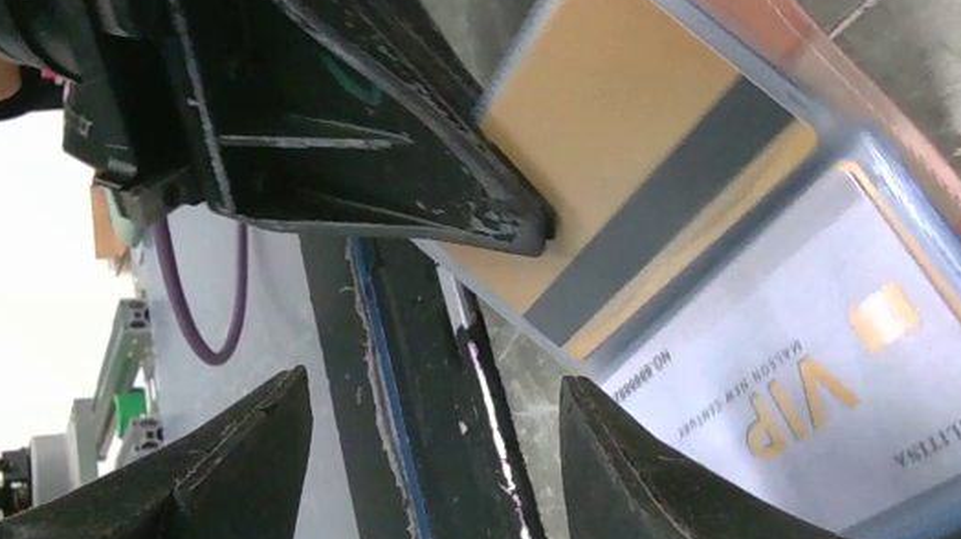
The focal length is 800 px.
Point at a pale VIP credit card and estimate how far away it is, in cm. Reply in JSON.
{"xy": [822, 376], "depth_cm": 15.3}
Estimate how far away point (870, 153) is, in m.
0.14
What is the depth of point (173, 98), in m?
0.20
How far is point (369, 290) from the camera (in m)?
0.34
